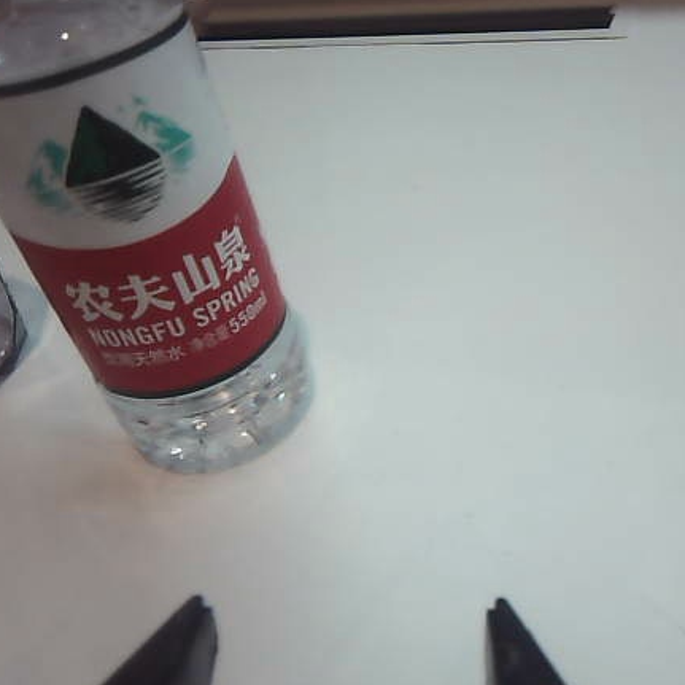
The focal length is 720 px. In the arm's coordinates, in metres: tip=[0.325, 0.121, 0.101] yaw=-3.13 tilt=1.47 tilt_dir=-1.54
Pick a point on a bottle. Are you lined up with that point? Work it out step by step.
Bottle: at (64, 77)
Spot straight below the gripper: below the image
Offset right in the image ≈ -0.064 m
Offset up in the image ≈ 0.101 m
Image right, in the arm's axes = (cos(yaw), sin(yaw)) = (cos(-3.13), sin(-3.13)) = (-1.000, -0.012)
Image up, in the arm's axes = (-sin(yaw), cos(yaw)) = (0.012, -1.000)
Move = offset right × image right + offset up × image up = -0.064 × (-1.000, -0.012) + 0.101 × (0.012, -1.000) = (0.065, -0.100) m
Goal = tip + move = (0.325, 0.121) + (0.065, -0.100) = (0.390, 0.021) m
Length of the move = √(0.065² + (-0.100)²) = 0.119 m
Lined up (within 0.02 m)? 0.119 ≥ 0.02, so no
